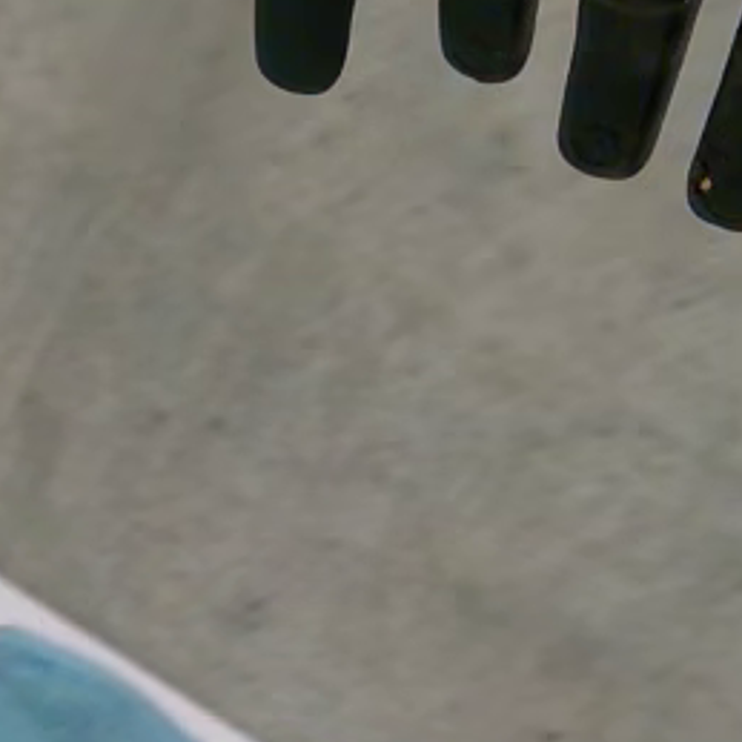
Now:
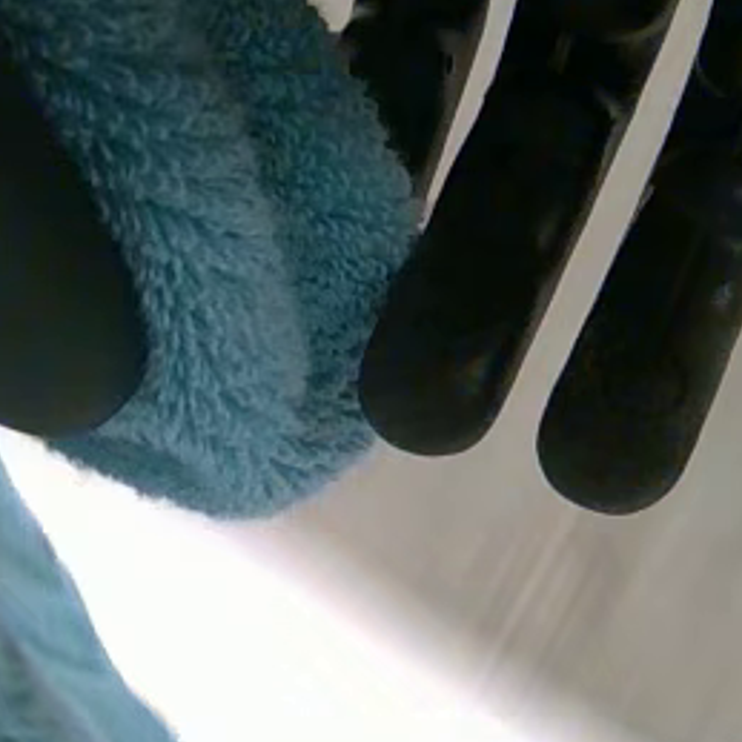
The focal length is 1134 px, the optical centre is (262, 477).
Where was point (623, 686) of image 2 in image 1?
[64, 530]
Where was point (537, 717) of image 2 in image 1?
out of view
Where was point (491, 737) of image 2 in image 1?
out of view
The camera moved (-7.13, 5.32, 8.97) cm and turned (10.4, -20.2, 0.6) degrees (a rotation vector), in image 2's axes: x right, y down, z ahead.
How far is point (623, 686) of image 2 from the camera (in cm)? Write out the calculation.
Same point in image 1: (64, 530)
Lens distortion: small
With the camera's turn undone = (64, 530) rotated by (-10.4, 20.2, -0.6) degrees = (471, 743)
Disparity in x = 471 - 623 = -152 px
Pixels from centre = 471 - 262 = 209 px
Depth = (focal length × move right - pixels from centre × move ahead) / disparity = (1134 × (-7.13) - 209 × 8.97) / (-152) = (-8085.42 - 1874.73) / (-152) = -9960.15 / (-152) = 65.5 cm
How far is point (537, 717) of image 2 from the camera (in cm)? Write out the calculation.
Same point in image 1: out of view, so can't triangulate
Depth ≈ 67.6 cm
